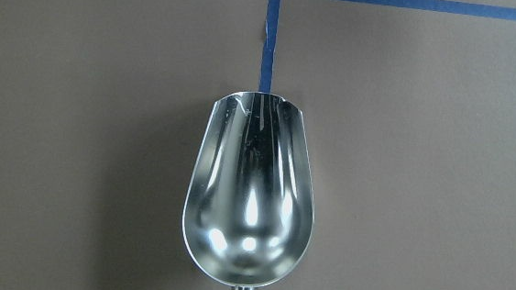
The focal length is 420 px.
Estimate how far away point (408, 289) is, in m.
0.36
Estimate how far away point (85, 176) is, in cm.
34.9
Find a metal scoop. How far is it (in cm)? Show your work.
Pixel: (249, 203)
Opposite edges: (231, 285), (278, 96)
Apparent span = √((278 − 231)² + (285 − 96)²) = 195 px
Real span ≈ 14.7 cm
Depth = focal length × real span / apparent span = 420 × 14.7 / 195 = 31.7 cm
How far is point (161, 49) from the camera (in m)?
0.35
